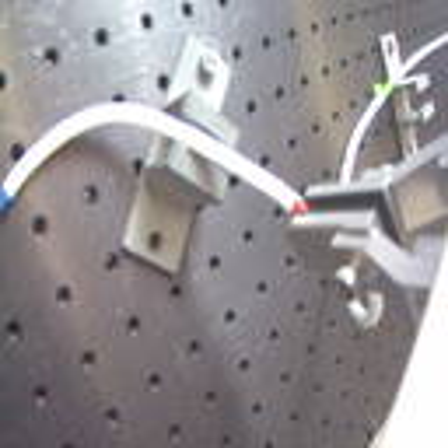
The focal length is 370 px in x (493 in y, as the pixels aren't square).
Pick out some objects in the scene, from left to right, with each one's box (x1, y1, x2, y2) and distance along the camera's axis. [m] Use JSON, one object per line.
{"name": "gray bracket", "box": [122, 35, 238, 273], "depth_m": 0.162}
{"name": "gray bracket", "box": [378, 32, 434, 158], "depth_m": 0.298}

